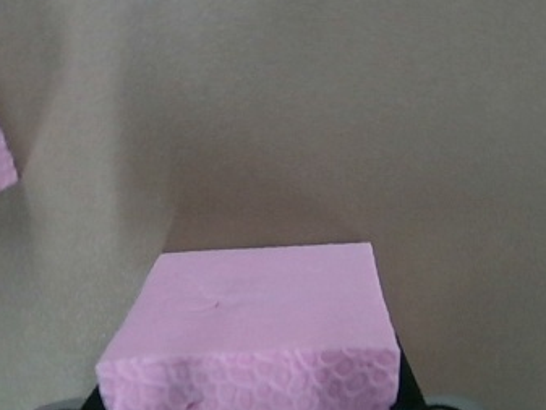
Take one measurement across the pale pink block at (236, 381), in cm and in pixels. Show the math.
Real size ≈ 5.6 cm
Edges: (99, 381), (396, 381)
Size in the image = 396 − 99 = 297 px
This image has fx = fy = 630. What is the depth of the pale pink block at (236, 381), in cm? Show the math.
Depth = focal length × real size ÷ size in the image = 630 × 5.6 ÷ 297 = 11.9 cm
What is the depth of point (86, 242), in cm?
17.5
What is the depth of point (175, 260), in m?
0.171
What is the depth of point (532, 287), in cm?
18.3
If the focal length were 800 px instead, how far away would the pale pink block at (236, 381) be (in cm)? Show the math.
Depth = focal length × real size ÷ size in the image = 800 × 5.6 ÷ 297 = 15.1 cm
